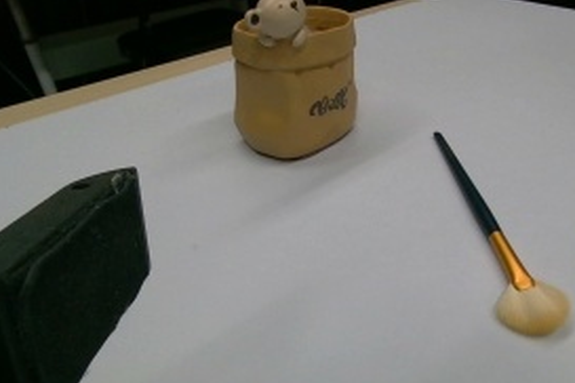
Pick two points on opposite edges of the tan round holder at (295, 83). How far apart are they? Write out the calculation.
True span ≈ 7.3 cm
Edges: (237, 84), (353, 81)
Span in the image = √((353 - 237)² + (84 - 81)²) = 116 px
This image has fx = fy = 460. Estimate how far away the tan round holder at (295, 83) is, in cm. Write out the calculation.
Depth = focal length · true span / span in the image = 460 · 7.3 / 116 = 28.9 cm
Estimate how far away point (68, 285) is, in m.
0.064
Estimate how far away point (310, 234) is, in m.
0.235
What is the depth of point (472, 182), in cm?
26.0
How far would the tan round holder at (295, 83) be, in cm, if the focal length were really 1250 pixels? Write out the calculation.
Depth = focal length · true span / span in the image = 1250 · 7.3 / 116 = 78.7 cm
